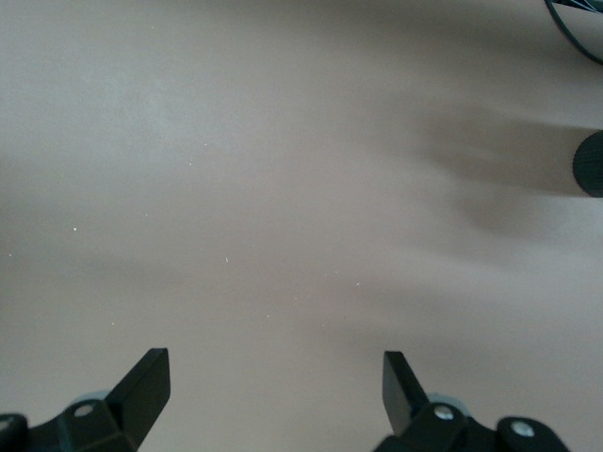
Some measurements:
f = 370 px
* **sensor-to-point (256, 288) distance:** 0.53 m
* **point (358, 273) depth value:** 0.53 m
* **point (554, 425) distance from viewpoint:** 0.55 m
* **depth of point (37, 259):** 0.52 m
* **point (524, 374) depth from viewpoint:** 0.54 m
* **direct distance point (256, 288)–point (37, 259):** 0.32 m
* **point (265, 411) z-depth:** 0.55 m
